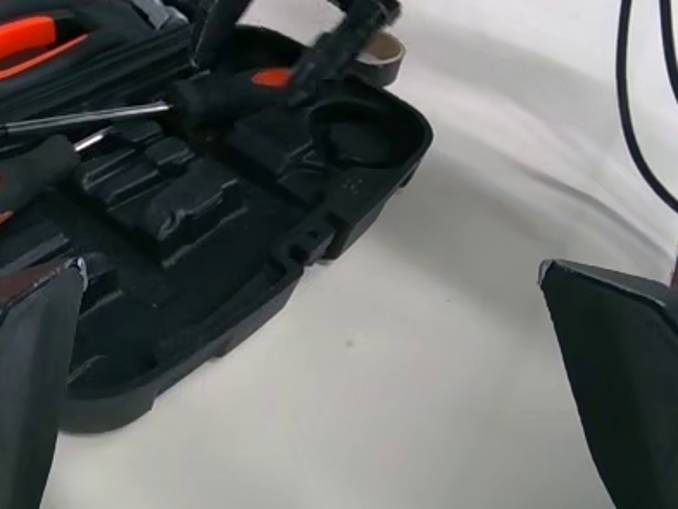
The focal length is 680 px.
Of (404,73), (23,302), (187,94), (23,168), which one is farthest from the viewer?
(404,73)

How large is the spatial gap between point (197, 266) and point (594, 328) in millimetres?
185

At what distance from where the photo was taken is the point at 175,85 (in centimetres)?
32.3

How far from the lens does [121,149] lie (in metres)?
0.289

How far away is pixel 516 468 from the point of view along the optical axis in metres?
0.245

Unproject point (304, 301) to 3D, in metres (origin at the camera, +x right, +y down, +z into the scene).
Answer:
(-0.014, 0.019, 0.274)

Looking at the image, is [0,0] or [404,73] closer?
[0,0]

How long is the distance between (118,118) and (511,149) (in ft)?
0.713

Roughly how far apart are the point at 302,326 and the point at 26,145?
0.137 metres

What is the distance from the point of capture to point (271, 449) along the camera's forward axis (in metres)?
0.224

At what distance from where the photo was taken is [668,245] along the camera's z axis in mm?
367

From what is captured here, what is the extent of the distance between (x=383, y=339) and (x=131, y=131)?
141 millimetres

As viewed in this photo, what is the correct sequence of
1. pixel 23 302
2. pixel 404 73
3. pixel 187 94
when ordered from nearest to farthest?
pixel 23 302, pixel 187 94, pixel 404 73

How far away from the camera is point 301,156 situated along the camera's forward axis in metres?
0.315

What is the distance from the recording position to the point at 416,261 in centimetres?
30.8

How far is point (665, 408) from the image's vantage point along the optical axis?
79 mm

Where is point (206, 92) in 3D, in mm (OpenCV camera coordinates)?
(-64, -78, 322)

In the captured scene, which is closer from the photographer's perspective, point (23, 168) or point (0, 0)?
point (23, 168)

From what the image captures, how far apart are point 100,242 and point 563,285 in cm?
19.7

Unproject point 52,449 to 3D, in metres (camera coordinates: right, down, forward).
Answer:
(-0.037, 0.025, 0.084)

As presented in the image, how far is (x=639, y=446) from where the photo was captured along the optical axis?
8.4cm

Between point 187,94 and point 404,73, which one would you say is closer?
point 187,94

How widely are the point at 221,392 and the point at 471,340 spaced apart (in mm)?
106
